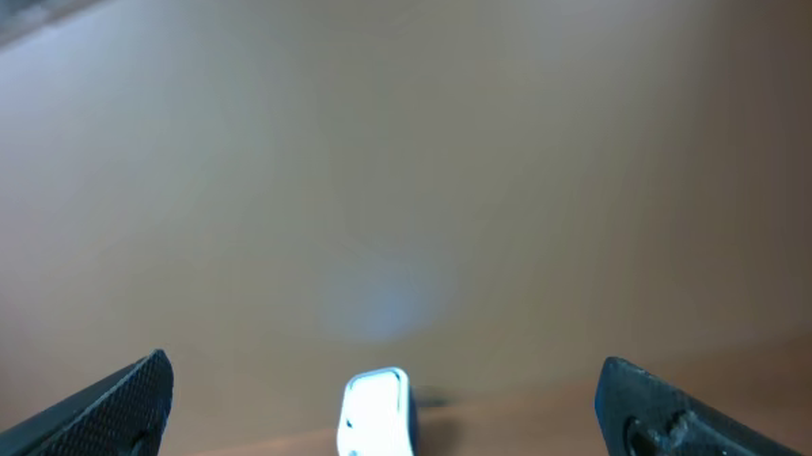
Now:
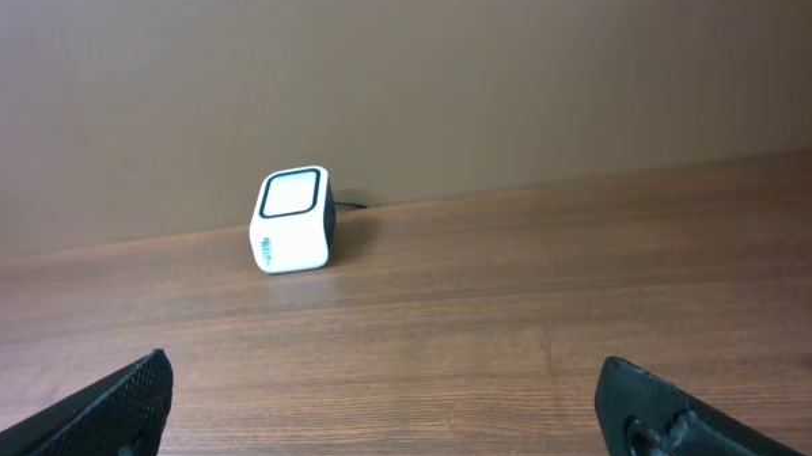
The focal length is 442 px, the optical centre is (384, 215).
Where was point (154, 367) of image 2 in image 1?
on the gripper
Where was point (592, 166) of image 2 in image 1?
[673, 350]
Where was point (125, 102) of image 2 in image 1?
[231, 318]
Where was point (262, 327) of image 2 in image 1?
out of view
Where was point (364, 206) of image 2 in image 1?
[444, 403]
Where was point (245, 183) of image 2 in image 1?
[334, 388]
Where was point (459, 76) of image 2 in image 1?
[520, 276]
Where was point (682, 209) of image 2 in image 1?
[788, 402]
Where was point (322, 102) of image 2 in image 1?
[398, 308]
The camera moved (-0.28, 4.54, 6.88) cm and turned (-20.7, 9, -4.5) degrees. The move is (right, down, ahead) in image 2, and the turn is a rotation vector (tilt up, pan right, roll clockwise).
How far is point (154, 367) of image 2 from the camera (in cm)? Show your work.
Same point in image 1: it moves with the camera, so can't triangulate
Depth ~ 8.8 cm
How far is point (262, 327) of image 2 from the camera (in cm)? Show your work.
Same point in image 1: out of view, so can't triangulate
Depth ~ 43.4 cm
